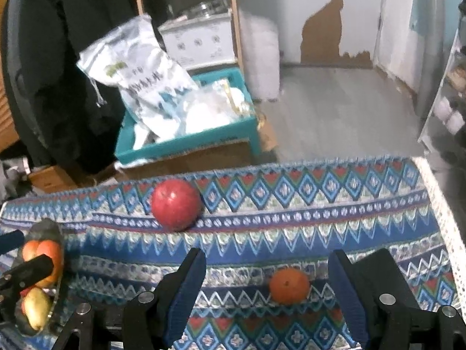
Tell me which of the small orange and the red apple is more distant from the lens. The red apple lies farther out.
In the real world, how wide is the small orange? That'd be about 48 mm.
